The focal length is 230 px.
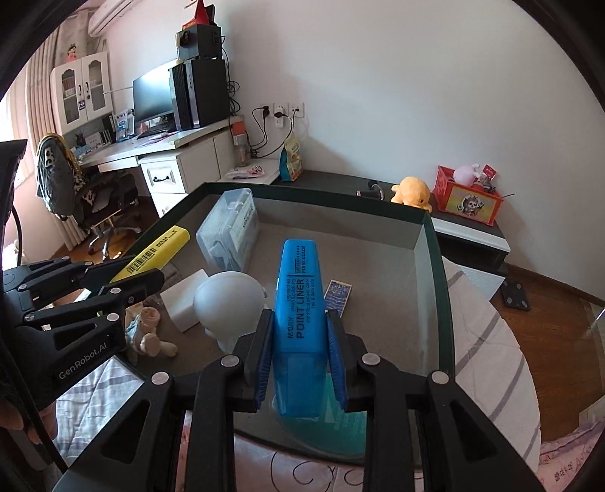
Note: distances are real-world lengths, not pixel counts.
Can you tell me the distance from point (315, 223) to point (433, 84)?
3.579ft

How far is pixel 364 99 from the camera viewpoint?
0.904 meters

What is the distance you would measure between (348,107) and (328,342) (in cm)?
119.0

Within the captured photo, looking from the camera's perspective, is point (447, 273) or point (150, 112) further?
point (150, 112)

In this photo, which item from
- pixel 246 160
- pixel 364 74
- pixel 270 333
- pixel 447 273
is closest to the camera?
pixel 270 333

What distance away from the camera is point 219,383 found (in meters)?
0.063

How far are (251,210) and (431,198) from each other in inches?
42.44

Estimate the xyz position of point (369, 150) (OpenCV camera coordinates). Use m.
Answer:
(0.370, -0.561, 1.073)

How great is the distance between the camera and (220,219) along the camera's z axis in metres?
0.207

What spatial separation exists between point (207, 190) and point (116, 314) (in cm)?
22.9

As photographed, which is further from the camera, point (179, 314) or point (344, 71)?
point (344, 71)

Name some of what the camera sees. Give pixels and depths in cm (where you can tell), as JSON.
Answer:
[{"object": "red box", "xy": [469, 197], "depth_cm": 83.0}, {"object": "yellow plush", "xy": [412, 193], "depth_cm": 86.3}, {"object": "monitor", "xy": [155, 95], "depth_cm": 99.9}, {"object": "chair", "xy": [95, 197]}, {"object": "white block", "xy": [185, 299], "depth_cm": 18.0}, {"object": "striped cloth", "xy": [488, 341], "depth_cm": 15.7}]

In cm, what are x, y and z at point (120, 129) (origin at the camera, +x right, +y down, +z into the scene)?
(-158.0, -115.7, 136.8)

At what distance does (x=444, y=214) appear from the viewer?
904 millimetres

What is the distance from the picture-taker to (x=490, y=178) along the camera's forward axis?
842 millimetres

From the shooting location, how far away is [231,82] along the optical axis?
3.311ft

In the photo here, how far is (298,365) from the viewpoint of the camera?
0.303 ft

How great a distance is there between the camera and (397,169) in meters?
1.081
